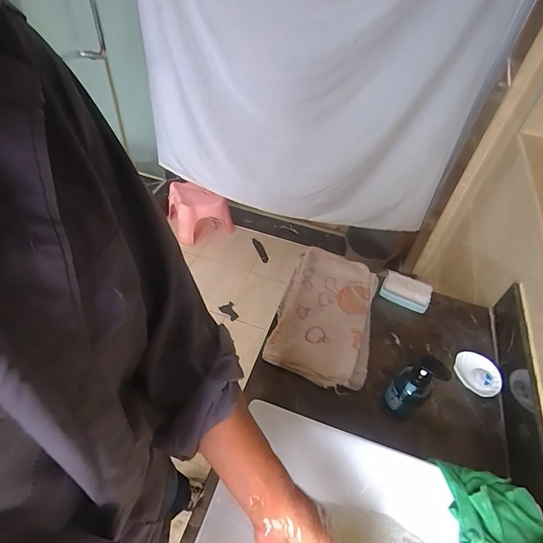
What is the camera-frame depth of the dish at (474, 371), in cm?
79.9
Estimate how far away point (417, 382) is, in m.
0.659
